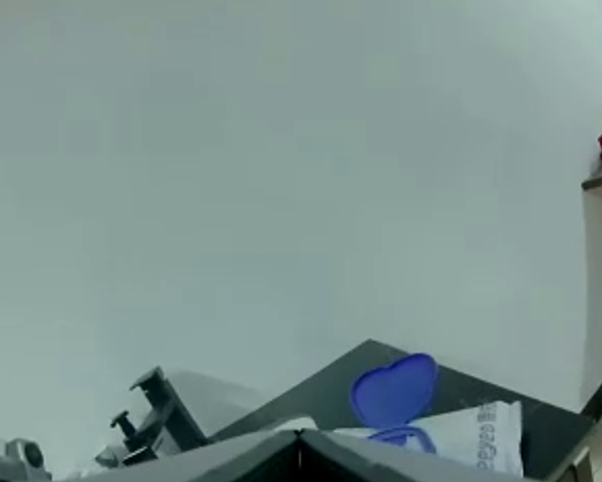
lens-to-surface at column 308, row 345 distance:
60.6 cm
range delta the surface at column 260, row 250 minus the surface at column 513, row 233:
-12.5 cm
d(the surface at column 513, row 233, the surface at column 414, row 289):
35.0 cm
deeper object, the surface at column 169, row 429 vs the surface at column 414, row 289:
The surface at column 414, row 289
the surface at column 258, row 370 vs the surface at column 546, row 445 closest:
The surface at column 546, row 445
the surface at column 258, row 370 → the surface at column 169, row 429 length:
20.1 cm
